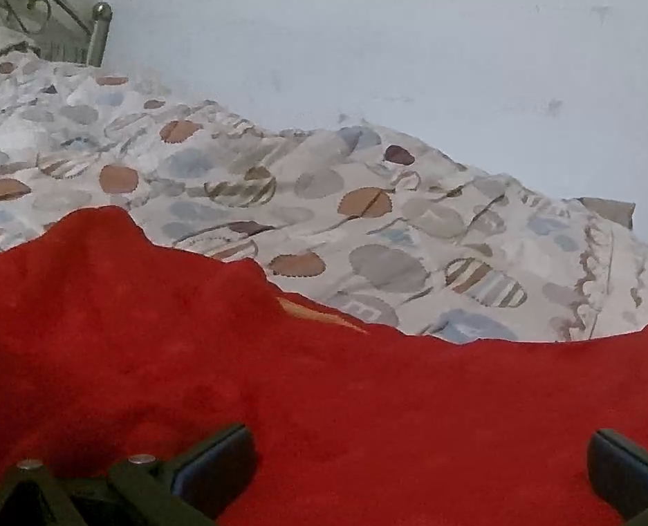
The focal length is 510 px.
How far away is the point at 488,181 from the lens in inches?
27.90

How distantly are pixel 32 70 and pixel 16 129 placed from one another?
37.9cm

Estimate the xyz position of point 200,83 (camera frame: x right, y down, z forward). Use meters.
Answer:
(-0.450, -0.628, 1.719)

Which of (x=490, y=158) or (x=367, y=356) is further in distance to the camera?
(x=490, y=158)

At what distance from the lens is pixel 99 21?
5.837 feet

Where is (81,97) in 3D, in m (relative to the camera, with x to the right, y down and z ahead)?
(-0.436, -0.292, 0.808)

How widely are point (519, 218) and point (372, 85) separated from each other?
40.22 inches

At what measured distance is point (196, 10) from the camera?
1.68 metres

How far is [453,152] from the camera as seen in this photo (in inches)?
57.30

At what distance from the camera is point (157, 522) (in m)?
0.07

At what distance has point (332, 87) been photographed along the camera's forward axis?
1555mm

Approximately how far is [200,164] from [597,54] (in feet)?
3.94

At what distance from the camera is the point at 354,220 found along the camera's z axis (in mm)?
543

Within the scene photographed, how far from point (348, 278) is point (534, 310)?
0.17 m

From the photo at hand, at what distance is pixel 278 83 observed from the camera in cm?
161.6

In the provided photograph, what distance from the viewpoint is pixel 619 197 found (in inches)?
50.92

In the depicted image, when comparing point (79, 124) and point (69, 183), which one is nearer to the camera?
point (69, 183)

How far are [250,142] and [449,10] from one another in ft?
3.40

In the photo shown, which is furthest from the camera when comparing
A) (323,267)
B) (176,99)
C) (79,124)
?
(176,99)

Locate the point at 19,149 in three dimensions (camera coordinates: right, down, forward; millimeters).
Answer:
(-409, -155, 590)

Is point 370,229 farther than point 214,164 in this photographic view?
No

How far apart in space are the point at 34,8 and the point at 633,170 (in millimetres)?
2059

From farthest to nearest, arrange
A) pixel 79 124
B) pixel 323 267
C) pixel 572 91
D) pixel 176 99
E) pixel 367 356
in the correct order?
pixel 572 91 > pixel 176 99 > pixel 79 124 > pixel 323 267 > pixel 367 356
